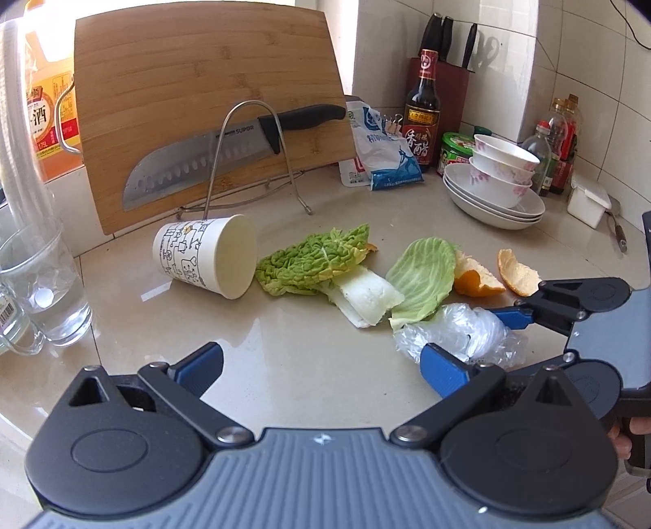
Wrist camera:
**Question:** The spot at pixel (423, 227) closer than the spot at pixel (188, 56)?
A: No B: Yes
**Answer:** A

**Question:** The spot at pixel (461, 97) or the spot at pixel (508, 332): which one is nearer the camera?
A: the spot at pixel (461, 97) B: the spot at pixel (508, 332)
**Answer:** B

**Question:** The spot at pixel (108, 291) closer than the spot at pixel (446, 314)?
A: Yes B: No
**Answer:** B

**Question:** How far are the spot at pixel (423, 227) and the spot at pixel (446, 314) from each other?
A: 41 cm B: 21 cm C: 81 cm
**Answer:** B

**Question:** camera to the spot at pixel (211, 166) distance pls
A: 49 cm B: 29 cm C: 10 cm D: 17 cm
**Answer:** B

